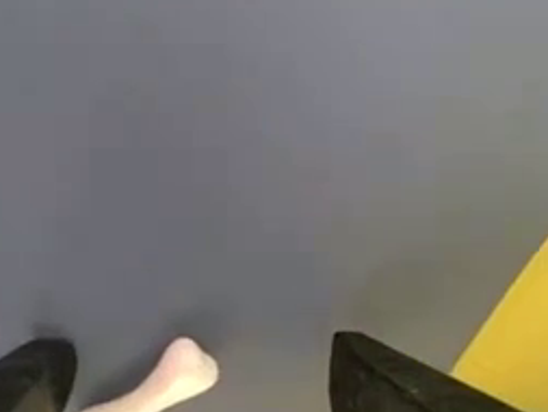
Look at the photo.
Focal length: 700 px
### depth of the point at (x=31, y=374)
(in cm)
About 8.5 centimetres.

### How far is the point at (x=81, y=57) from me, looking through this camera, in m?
Estimated at 0.078 metres.

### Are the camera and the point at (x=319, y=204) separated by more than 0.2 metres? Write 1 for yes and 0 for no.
0

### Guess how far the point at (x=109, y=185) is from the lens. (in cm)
I'd estimate 8.6 centimetres.

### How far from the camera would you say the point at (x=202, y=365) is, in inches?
Roughly 4.0 inches.

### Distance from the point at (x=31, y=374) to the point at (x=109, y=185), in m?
Around 0.026 metres.

